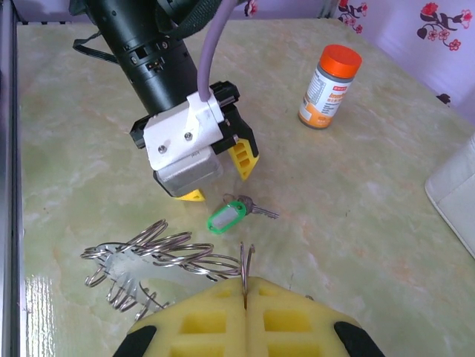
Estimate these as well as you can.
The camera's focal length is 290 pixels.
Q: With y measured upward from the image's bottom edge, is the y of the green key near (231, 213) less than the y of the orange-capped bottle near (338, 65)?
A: Yes
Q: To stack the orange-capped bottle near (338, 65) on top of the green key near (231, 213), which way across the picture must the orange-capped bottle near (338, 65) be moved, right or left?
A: Left
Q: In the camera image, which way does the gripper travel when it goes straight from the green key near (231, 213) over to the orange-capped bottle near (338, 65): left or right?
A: Right
